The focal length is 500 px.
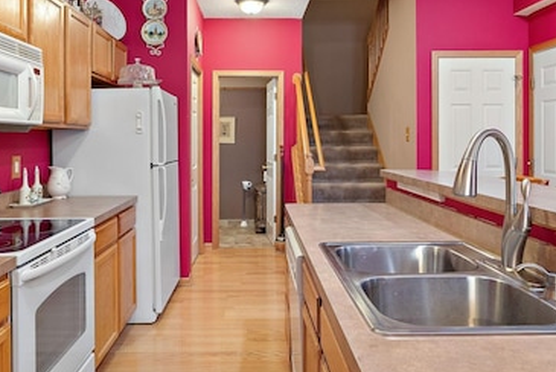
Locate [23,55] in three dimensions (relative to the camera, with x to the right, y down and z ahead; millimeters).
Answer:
(-1178, -603, 2198)

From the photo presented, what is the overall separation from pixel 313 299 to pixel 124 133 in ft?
7.24

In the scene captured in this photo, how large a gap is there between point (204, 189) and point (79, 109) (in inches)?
98.3

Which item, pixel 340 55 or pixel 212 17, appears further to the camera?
pixel 340 55

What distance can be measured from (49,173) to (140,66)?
42.3 inches

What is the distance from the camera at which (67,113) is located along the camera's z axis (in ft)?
9.31

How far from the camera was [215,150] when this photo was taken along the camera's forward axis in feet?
17.6

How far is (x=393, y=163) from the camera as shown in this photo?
538 cm

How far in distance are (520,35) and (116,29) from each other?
3.64 metres

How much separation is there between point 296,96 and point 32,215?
10.6ft

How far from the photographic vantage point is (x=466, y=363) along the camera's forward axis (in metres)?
0.86

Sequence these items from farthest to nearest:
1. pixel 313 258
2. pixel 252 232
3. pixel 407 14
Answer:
pixel 252 232 > pixel 407 14 > pixel 313 258

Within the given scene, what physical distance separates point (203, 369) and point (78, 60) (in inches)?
78.2

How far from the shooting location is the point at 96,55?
3.37m

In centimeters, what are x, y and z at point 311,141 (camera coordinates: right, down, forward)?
(41, -58, 631)

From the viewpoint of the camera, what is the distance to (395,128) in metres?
5.32

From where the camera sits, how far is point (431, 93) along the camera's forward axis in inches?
183

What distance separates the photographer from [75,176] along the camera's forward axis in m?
3.34

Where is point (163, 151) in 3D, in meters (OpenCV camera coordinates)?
(-0.83, -0.25, 3.55)

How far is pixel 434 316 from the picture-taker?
141cm

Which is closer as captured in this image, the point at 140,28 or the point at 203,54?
the point at 140,28

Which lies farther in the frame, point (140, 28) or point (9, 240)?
point (140, 28)

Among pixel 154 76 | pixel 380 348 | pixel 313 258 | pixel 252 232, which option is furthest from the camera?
pixel 252 232
